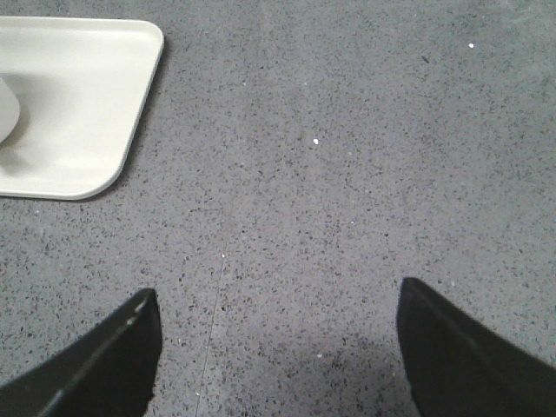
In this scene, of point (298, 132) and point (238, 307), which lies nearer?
point (238, 307)

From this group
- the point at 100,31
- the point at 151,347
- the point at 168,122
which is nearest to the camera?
the point at 151,347

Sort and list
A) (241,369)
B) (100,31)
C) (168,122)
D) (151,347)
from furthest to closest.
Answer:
(100,31) → (168,122) → (241,369) → (151,347)

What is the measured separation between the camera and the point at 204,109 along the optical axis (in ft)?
1.30

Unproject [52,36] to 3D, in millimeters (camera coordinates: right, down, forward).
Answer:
(-246, -176, 462)

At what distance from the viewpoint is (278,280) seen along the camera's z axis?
11.76 inches

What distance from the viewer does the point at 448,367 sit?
3.41 inches

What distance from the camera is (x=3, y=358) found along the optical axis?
27.7 centimetres

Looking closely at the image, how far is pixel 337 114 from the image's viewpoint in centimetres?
38.5

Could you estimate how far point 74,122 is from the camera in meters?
0.39

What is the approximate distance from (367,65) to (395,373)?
28.6 centimetres

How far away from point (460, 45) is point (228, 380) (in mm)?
379

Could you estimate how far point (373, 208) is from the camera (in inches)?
12.92

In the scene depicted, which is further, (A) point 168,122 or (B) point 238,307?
(A) point 168,122

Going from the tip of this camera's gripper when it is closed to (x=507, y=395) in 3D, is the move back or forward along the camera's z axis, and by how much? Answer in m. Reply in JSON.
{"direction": "back", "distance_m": 0.052}

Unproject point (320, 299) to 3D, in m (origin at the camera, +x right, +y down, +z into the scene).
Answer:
(0.027, 0.068, 0.290)

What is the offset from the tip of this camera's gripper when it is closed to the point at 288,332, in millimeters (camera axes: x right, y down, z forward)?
(4, 55, 161)

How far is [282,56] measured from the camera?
1.421ft

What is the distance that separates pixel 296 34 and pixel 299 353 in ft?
1.07

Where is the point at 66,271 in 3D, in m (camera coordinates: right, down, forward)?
(-0.155, 0.052, 0.310)

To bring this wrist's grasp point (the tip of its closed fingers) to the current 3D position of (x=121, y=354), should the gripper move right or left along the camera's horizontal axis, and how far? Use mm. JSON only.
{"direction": "left", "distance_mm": 34}

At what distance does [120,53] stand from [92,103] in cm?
7.3

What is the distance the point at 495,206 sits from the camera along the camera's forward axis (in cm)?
32.5

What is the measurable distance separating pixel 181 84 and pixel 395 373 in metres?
0.31

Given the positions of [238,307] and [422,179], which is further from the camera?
[422,179]

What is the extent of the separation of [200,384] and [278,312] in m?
0.07

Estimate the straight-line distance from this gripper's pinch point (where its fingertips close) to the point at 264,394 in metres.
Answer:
0.17
